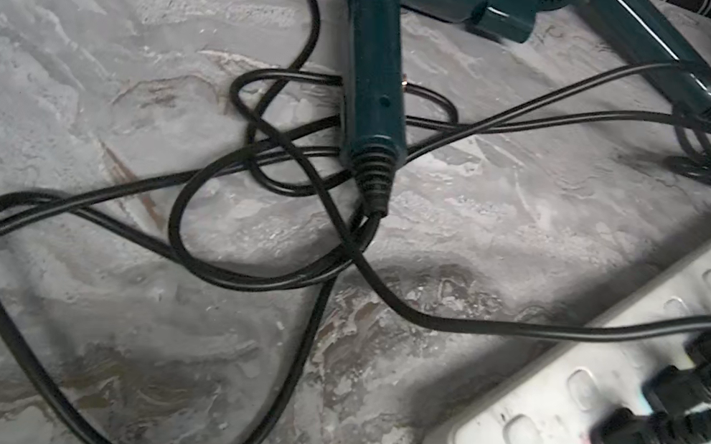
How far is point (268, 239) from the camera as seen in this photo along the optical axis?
229 millimetres

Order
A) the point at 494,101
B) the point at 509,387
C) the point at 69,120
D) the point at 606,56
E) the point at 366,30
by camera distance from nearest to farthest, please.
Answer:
the point at 509,387, the point at 69,120, the point at 366,30, the point at 494,101, the point at 606,56

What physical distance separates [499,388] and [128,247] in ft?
0.555

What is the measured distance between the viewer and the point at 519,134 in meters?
0.321

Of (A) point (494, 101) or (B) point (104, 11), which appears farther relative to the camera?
(A) point (494, 101)

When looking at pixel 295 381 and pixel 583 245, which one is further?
pixel 583 245

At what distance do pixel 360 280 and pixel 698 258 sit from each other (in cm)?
20.3

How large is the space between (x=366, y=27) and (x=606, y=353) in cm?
19.6

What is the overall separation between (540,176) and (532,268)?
6.7 centimetres

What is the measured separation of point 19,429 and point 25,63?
6.13 inches

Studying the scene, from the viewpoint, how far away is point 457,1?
32.1 cm

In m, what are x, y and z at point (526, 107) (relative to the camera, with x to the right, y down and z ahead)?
(0.115, -0.070, 0.326)

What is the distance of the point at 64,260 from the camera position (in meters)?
0.198

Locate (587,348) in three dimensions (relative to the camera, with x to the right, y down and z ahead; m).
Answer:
(0.109, 0.056, 0.218)

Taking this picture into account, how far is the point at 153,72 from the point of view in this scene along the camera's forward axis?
0.255 m

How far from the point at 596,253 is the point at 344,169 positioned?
6.45 inches

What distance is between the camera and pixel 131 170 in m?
0.226

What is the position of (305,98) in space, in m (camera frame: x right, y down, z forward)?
(-0.027, -0.064, 0.278)

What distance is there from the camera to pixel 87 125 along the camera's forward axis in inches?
9.03

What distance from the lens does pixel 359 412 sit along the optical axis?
20.2 cm

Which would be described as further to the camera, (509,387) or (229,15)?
(229,15)

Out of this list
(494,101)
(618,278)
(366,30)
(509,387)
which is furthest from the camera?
(494,101)

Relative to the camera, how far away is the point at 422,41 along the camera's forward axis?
13.14 inches
